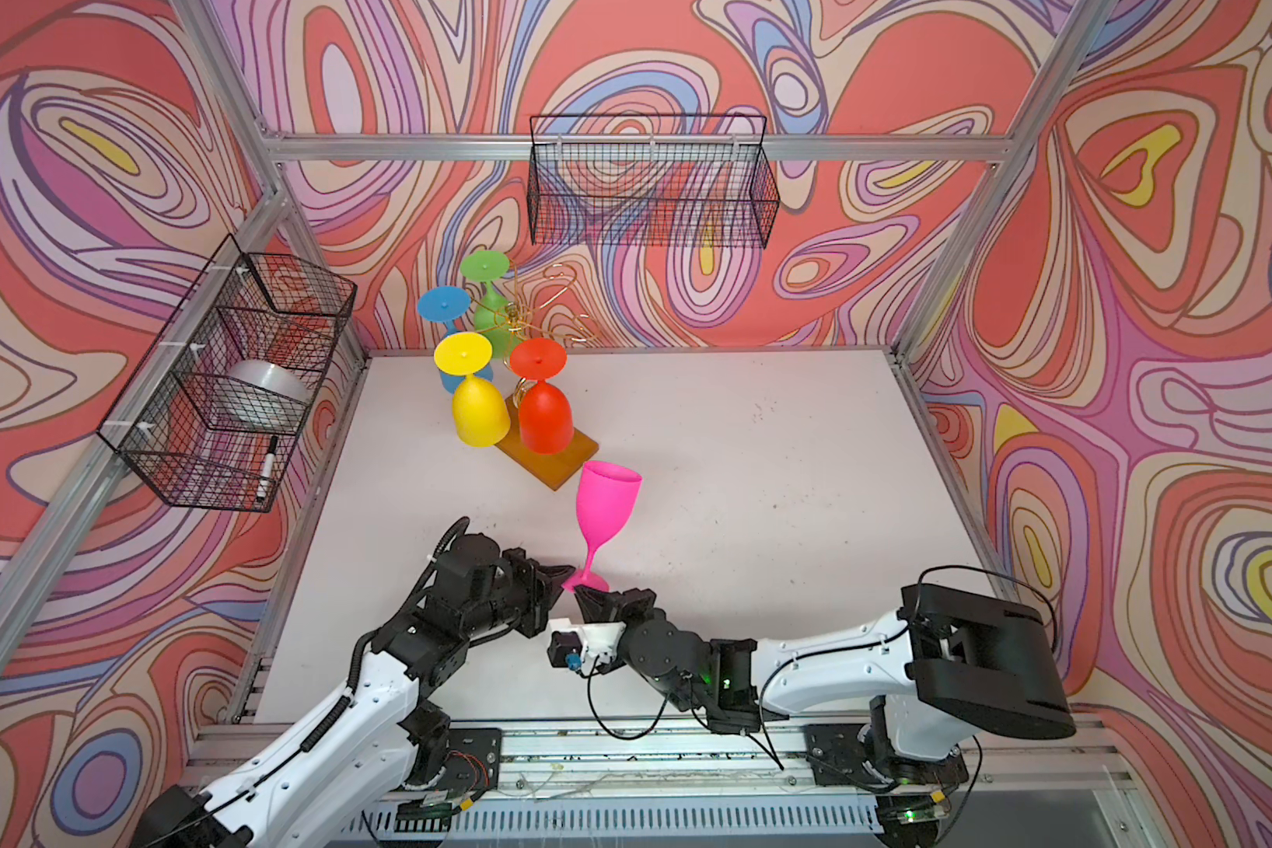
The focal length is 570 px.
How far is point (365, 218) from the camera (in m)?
1.028
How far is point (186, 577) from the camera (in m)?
0.758
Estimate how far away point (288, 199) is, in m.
0.966
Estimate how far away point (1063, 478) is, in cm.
83.0
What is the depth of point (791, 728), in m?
0.783
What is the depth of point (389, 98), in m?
0.884
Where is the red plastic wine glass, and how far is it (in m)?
(545, 424), 0.846 m
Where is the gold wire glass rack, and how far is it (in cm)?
(515, 322), 83.8 cm
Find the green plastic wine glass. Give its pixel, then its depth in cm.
(492, 317), 83.8 cm
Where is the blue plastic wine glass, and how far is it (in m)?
(445, 305), 0.824 m
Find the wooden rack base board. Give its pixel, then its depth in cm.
(556, 469), 102.7 cm
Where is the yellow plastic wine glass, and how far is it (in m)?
(481, 416), 0.828 m
